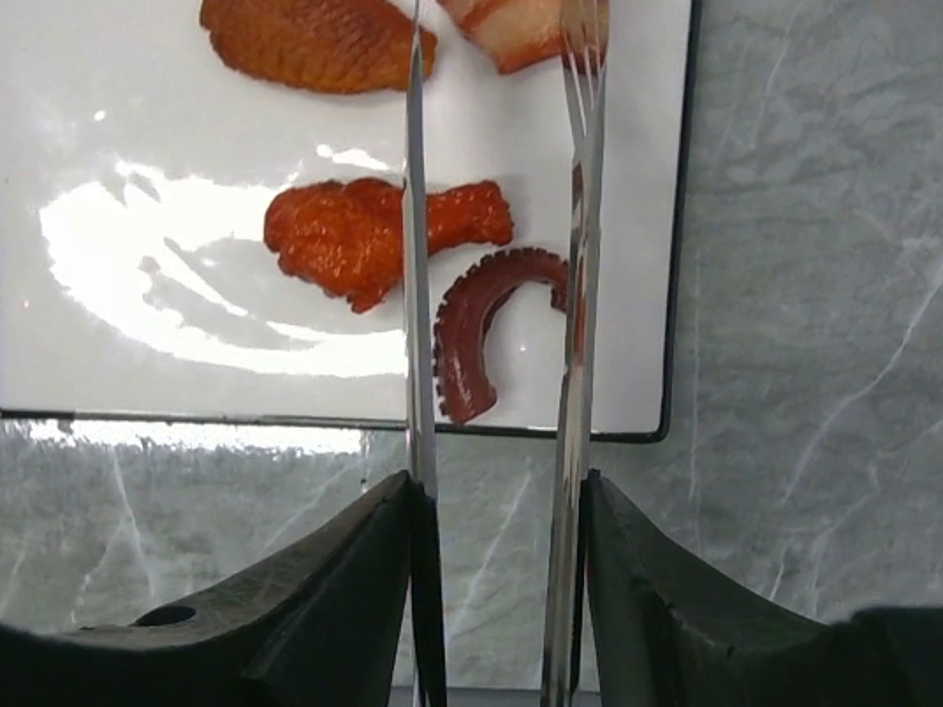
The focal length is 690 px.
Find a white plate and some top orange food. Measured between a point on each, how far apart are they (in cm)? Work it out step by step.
White plate: at (139, 157), depth ~ 21.0 cm
Top orange food: at (322, 41), depth ~ 19.9 cm
Difference across the image ~ 6.6 cm
Depth difference = 21.0 - 19.9 = 1.1 cm
Total distance = sqrt(difference across the image**2 + depth difference**2) = sqrt(6.6**2 + 1.1**2) = 6.7 cm
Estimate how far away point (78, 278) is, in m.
0.213
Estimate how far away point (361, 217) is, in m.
0.197
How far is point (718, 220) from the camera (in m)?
0.234
